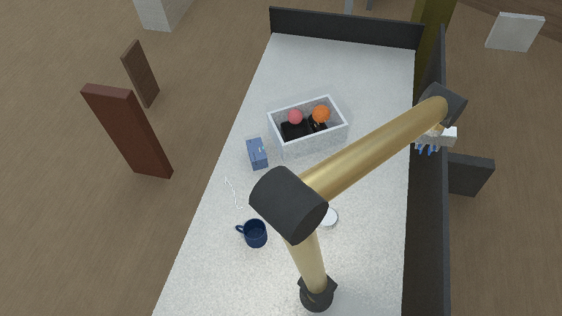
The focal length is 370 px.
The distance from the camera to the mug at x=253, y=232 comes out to 1.40 meters.
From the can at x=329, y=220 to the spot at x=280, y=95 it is 0.73 meters.
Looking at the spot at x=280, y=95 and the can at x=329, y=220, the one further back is the spot at x=280, y=95.
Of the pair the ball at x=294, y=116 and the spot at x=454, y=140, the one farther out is the ball at x=294, y=116.
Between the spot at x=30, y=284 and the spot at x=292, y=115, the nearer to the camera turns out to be the spot at x=292, y=115.
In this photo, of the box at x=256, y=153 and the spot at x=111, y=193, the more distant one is the spot at x=111, y=193.
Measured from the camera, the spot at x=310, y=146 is 1.56 meters away.
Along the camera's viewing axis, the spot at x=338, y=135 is 1.57 meters out.
